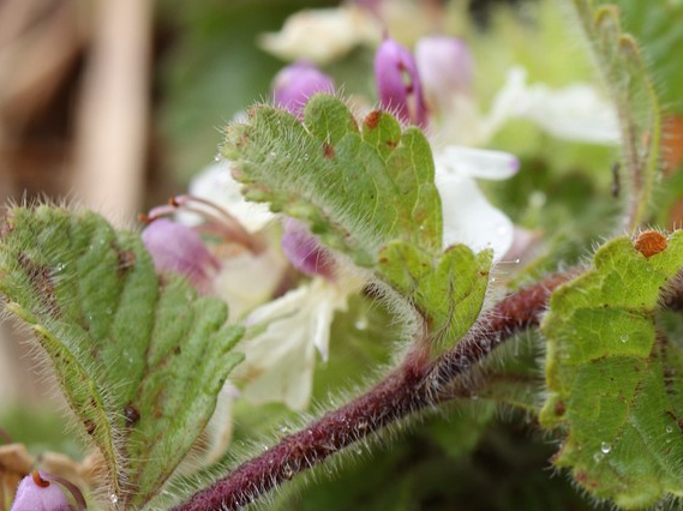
The z-distance from the camera to the green leaf at (118, 342) is thirteen centimetres.
Along the camera's viewing axis, the spot at pixel (682, 367) is thirteen centimetres out.
The range from the camera to the spot at pixel (595, 296) is thirteen centimetres.
